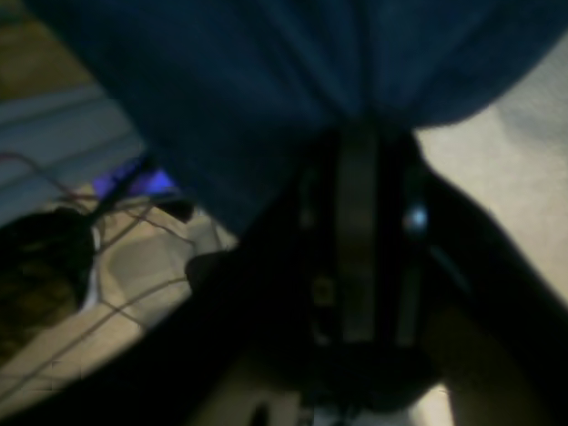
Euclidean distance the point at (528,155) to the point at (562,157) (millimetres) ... 57
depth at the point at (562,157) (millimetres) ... 772
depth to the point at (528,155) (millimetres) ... 791
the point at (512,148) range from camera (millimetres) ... 797
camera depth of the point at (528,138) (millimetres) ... 781
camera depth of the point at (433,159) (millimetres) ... 853
